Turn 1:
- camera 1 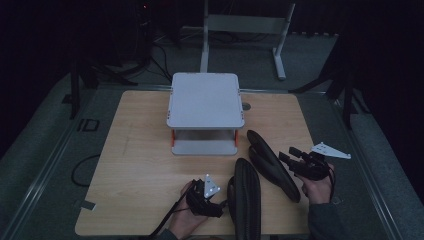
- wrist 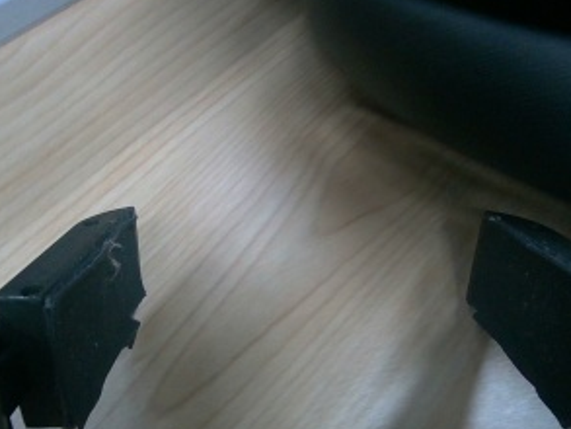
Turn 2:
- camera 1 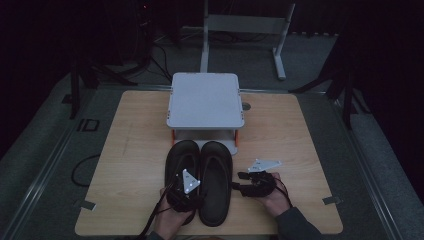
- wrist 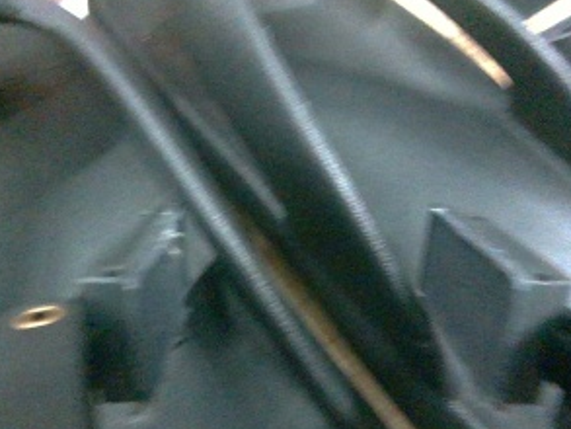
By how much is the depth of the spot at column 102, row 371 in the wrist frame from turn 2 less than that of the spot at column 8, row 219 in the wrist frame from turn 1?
0.046 m

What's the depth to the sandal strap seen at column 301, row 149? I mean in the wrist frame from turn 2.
Roughly 0.099 m

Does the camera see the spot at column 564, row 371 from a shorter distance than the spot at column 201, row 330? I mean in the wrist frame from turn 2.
Yes

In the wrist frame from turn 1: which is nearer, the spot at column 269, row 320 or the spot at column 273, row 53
The spot at column 269, row 320

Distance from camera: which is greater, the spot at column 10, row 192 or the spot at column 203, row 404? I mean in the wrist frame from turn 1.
The spot at column 10, row 192

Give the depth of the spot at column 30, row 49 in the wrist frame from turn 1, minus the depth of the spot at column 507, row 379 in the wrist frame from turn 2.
0.082 m

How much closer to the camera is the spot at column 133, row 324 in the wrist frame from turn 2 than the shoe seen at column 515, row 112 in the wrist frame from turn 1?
0.028 m

